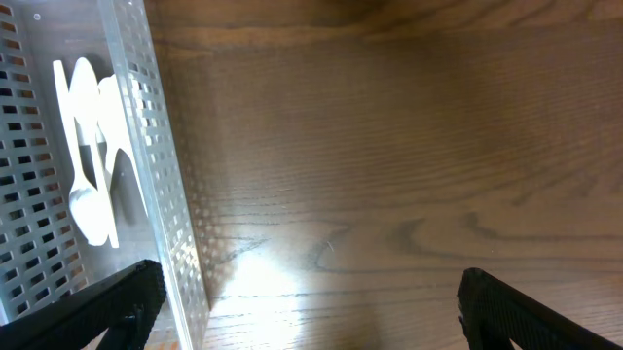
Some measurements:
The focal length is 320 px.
**Question:** Gripper tips nearest to the white plastic spoon at pixel (85, 200) or the white perforated container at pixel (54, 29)?
**Answer:** The white plastic spoon.

